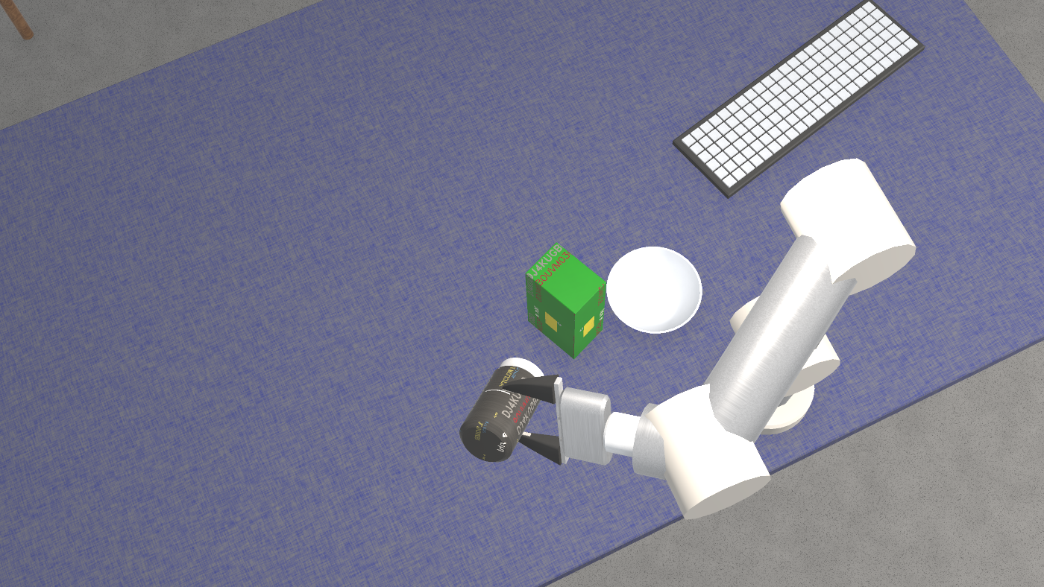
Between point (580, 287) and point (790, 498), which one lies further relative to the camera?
point (790, 498)

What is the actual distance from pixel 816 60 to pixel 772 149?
185 millimetres

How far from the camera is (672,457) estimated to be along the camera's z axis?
53.14 inches

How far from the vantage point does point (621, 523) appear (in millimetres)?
1769

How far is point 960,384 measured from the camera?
253.6cm

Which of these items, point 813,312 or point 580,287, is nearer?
point 813,312

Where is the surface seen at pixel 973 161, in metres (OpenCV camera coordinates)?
(0.710, -0.208, 1.987)

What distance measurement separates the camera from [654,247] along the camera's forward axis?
1.896m

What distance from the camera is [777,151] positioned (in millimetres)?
1988

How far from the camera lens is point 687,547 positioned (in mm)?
2418

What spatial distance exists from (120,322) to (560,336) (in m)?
0.670

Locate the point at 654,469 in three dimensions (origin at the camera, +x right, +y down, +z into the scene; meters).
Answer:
(0.144, 0.191, 1.371)

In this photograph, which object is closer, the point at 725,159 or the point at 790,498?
the point at 725,159

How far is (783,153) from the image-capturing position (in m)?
1.987

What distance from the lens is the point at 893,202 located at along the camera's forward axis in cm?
196.2

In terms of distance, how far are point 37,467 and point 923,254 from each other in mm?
1351

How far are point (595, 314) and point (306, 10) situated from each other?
2.539 ft
